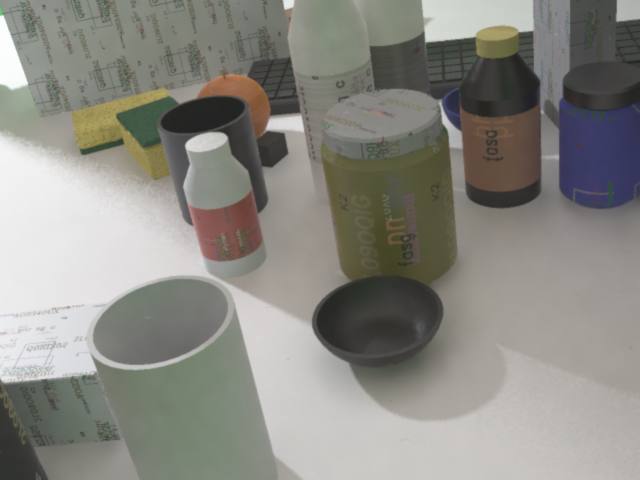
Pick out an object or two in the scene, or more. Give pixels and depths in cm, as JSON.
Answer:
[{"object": "bowl", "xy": [378, 320], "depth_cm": 54.2}, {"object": "mug", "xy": [185, 394], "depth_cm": 37.2}]

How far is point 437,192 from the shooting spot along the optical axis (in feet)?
1.761

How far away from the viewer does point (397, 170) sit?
0.515 meters

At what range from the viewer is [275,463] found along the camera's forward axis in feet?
1.473

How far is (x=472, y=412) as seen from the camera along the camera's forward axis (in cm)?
46.7

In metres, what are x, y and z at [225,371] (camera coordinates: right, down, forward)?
(-0.043, 0.060, 0.382)

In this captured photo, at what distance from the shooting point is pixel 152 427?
381 millimetres

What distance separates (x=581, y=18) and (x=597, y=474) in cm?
38.3

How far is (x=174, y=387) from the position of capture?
36.9 cm

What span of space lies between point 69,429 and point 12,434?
0.068 meters

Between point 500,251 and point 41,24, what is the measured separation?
1.909ft

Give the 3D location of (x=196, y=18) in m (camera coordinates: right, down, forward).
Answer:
(-0.137, -0.247, 0.929)

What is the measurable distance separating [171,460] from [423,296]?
8.09 inches

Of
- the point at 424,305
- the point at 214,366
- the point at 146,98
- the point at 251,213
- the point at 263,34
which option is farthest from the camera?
the point at 263,34

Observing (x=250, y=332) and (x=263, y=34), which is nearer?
(x=250, y=332)

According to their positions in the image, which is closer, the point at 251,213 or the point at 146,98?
the point at 251,213

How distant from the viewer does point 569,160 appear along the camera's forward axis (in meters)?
0.609

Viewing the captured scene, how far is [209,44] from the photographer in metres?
0.947
